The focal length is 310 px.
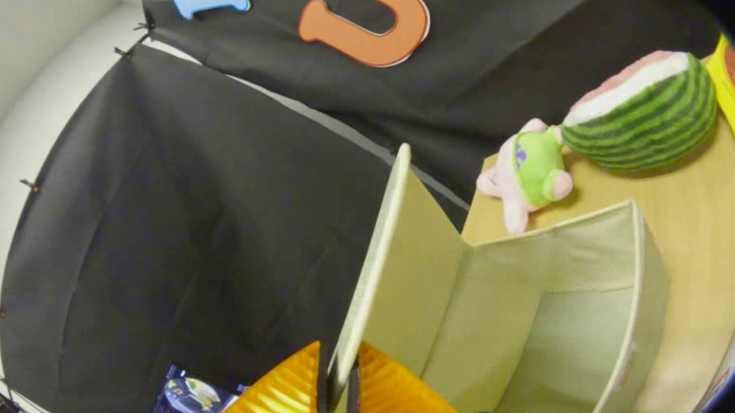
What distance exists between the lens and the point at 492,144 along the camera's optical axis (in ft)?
2.640

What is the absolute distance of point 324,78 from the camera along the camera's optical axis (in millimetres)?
889

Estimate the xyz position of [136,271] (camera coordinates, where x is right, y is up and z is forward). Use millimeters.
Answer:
(-739, -229, 781)

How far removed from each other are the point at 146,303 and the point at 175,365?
0.851 ft

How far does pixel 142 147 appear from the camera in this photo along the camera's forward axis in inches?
34.93

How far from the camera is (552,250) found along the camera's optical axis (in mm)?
287

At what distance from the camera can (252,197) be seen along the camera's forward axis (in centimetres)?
92.6

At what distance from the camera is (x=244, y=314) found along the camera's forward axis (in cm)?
88.6

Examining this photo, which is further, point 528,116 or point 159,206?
point 159,206

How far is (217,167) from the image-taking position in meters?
0.925

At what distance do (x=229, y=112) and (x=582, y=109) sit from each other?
39.26 inches

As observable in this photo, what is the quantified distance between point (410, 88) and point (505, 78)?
10.45 inches

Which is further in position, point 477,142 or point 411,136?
point 411,136

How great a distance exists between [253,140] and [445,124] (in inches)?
23.43

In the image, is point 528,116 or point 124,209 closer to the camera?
point 528,116

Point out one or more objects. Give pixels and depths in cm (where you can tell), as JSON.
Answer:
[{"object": "light wooden table", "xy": [706, 234]}, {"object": "watermelon toy", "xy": [641, 113]}, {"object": "plush toy", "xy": [533, 170], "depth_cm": 43.9}, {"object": "open cream storage box", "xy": [611, 299]}]

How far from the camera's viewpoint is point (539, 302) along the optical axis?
1.244 feet

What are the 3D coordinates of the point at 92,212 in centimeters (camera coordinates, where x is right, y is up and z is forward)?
(-94.0, -0.2, 76.1)
